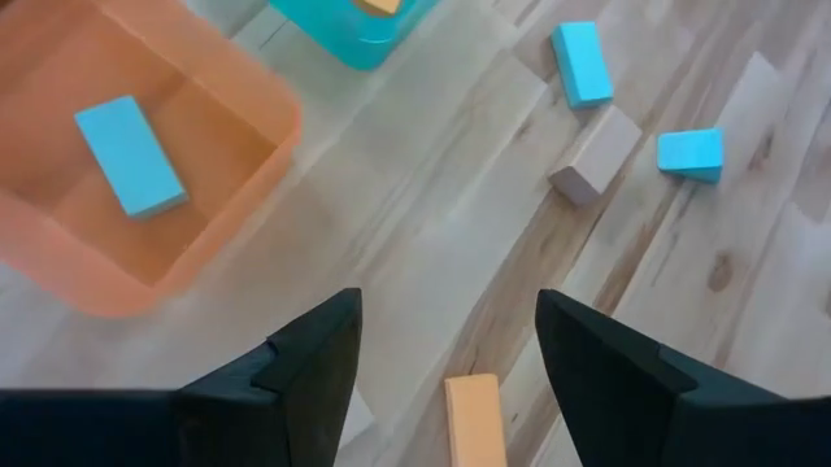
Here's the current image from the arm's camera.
Prompt: The arm sets a ruler down so it separates the teal block at column 127, row 153 from the orange block at column 474, row 414. Which side of the ruler is the orange block at column 474, row 414 on in the image, right or left?
Response: right

Prompt: Would a line sliding down from the top of the photo reach the teal block at column 127, row 153 before the orange block at column 474, row 414?
Response: yes

Prompt: From the point of view of a person staring straight into this camera, is the teal block at column 127, row 153 toward their left or right?
Response: right

